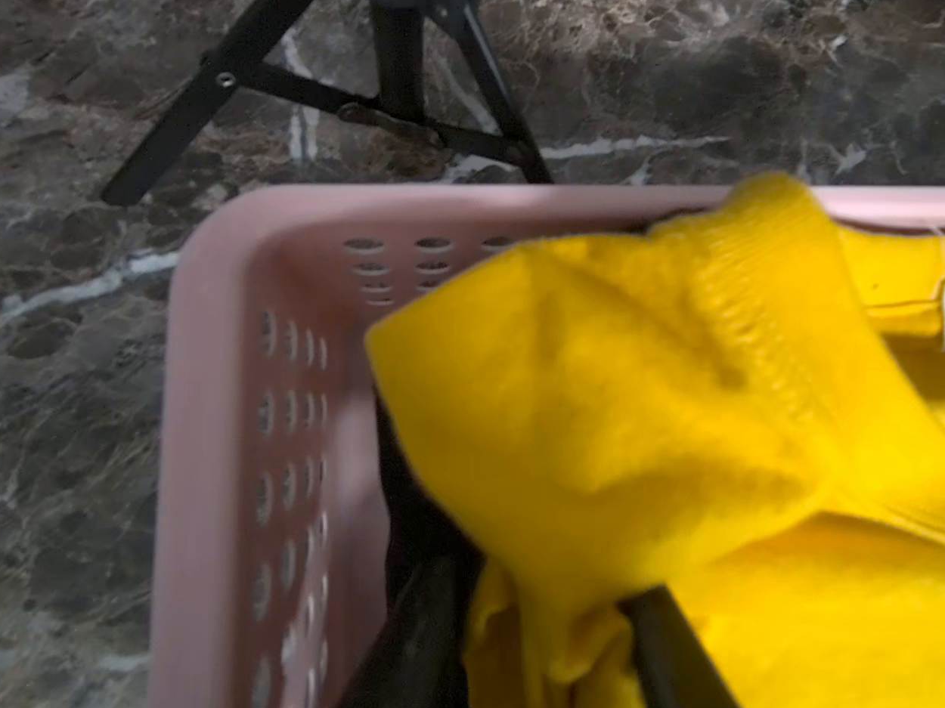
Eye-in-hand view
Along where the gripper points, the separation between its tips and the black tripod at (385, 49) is 10 cm.
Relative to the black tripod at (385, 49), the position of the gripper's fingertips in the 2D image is lower.
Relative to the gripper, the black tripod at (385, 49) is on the left.
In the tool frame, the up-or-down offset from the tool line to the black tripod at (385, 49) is 8 cm up.
